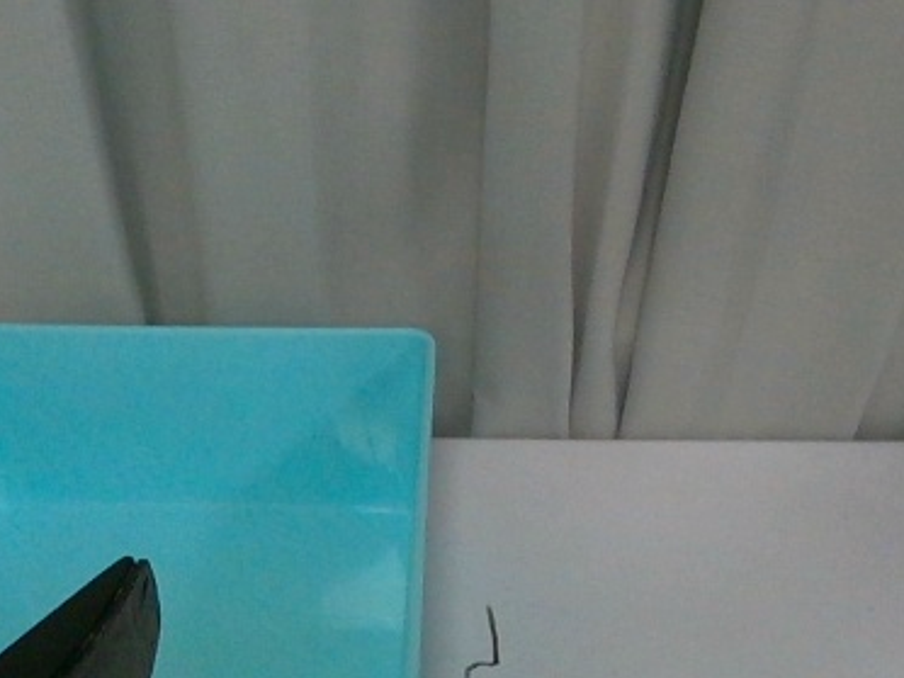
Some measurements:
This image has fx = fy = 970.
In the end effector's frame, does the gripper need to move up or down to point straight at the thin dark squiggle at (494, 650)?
The gripper should go down.
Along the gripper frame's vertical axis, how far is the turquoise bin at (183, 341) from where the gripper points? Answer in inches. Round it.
Move the gripper 6 in down.
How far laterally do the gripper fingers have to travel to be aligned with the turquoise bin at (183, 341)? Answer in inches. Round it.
About 5 in left, I think.
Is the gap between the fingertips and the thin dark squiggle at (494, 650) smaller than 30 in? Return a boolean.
true
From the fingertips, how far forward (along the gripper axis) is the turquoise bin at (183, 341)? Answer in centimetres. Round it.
Close to 32 cm.
